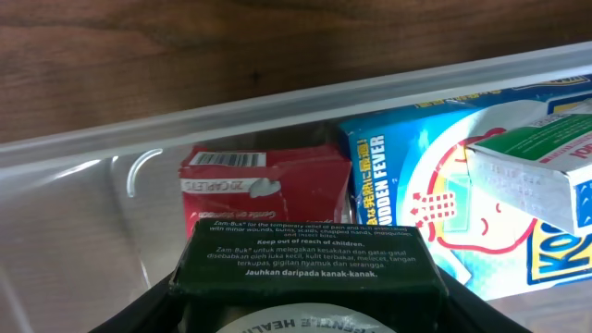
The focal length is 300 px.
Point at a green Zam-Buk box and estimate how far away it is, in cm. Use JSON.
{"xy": [334, 271], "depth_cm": 6.7}
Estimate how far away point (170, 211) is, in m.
0.161
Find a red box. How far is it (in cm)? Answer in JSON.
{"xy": [274, 185], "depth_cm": 11.8}
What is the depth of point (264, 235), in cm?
7.7
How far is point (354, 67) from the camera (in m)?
0.151
